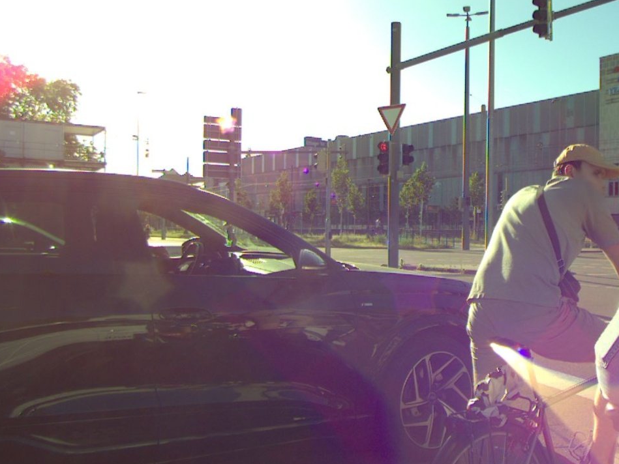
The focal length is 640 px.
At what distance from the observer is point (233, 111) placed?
3357cm

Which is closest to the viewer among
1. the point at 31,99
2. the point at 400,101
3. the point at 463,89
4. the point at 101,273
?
the point at 101,273

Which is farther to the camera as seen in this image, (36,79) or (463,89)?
(36,79)

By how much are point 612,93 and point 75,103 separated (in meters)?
58.2

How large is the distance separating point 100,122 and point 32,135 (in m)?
4.61

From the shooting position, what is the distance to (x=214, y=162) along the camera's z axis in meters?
33.3

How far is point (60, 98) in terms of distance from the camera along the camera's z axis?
2631 inches

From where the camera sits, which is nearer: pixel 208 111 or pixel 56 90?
pixel 208 111

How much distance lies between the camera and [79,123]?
49538mm

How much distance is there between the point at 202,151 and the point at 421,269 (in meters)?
29.3

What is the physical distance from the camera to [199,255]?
16.2 feet

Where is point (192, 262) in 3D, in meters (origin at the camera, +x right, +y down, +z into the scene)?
(-0.85, 0.21, 4.82)

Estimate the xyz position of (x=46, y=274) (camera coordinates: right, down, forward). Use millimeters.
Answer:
(-1167, 182, 2991)

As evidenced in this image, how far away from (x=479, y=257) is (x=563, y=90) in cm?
8041

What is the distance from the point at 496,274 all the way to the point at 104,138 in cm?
4950

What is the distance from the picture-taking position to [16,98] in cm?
6288

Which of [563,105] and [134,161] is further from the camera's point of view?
[563,105]

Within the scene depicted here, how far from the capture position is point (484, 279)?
2476 millimetres

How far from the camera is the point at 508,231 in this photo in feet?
8.18

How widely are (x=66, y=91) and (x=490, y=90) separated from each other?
185 ft

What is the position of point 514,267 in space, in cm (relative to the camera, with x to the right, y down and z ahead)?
(79, 13, 241)

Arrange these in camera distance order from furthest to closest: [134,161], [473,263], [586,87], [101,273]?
[586,87] > [134,161] > [101,273] > [473,263]

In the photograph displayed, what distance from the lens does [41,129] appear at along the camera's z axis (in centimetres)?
4688
